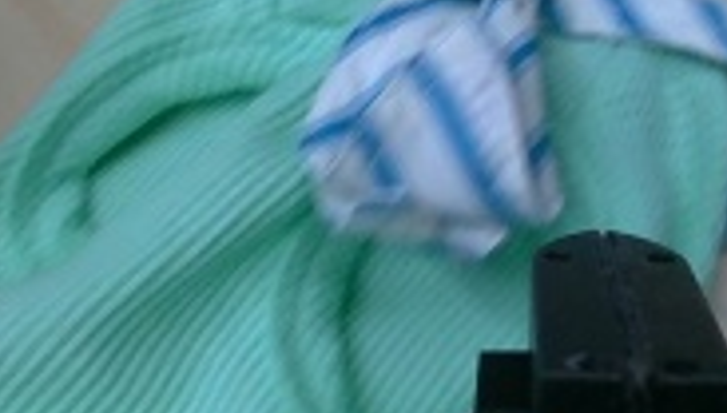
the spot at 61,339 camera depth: 11.9 cm.
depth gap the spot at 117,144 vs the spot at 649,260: 7.0 cm.
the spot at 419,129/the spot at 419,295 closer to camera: The spot at 419,129.
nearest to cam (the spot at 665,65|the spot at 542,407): The spot at 542,407.
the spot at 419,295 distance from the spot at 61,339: 4.8 cm.
